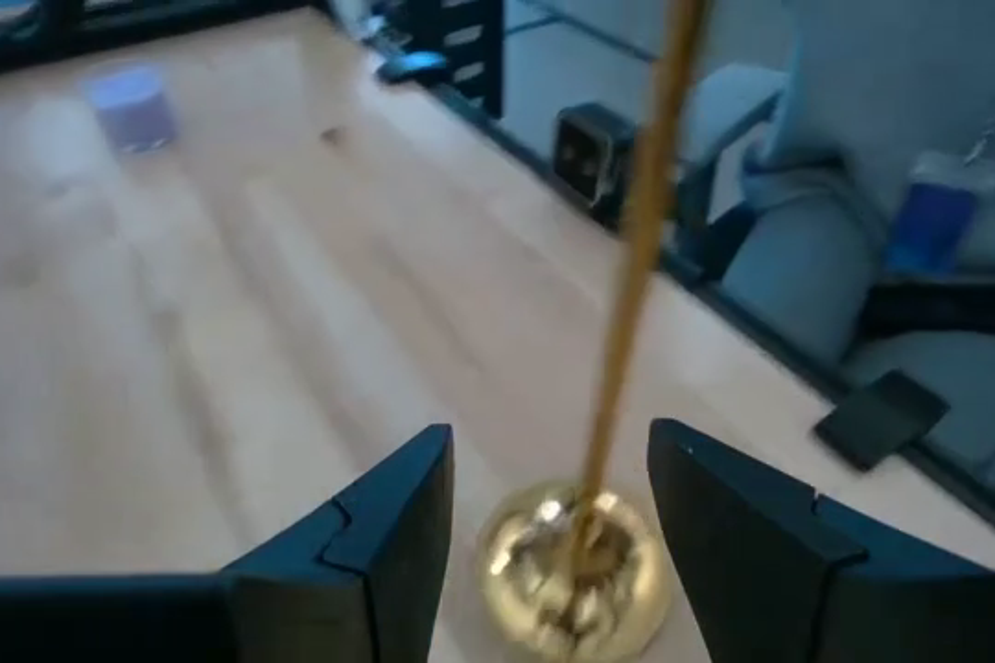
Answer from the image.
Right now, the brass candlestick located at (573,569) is 4.1 inches from the gripper tips.
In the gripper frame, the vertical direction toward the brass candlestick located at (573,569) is down.
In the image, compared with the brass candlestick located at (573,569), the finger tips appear higher.
